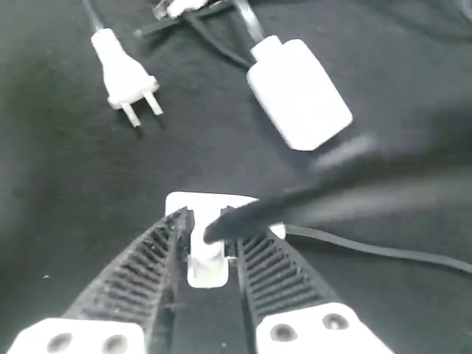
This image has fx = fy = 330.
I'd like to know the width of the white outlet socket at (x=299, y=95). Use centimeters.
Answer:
3.5cm
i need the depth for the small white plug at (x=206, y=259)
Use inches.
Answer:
4.6in
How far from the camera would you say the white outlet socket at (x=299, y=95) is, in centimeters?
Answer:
16.3cm
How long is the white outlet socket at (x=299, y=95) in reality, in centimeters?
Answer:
5.9cm
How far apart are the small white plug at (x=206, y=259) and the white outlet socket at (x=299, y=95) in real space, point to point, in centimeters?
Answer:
9.2cm
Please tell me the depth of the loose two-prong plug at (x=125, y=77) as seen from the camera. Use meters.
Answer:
0.168m
